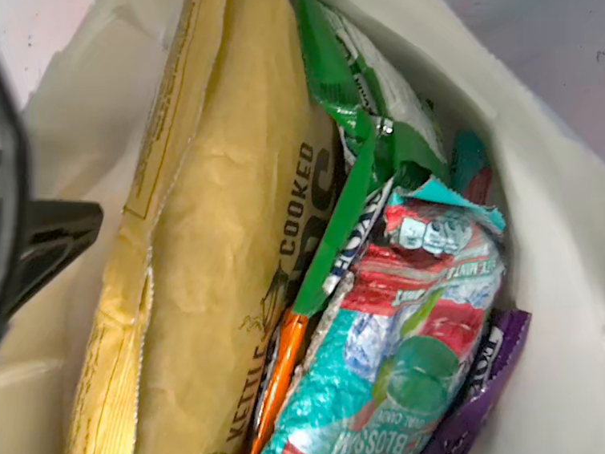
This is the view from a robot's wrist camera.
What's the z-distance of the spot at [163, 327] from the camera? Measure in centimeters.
13.8 cm

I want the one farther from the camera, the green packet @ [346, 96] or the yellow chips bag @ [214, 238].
the green packet

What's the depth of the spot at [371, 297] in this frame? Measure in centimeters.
15.7 cm

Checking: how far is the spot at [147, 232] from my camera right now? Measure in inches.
5.2 in

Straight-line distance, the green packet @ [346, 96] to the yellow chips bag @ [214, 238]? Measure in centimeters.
5.7 cm

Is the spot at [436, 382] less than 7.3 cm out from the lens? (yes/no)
no

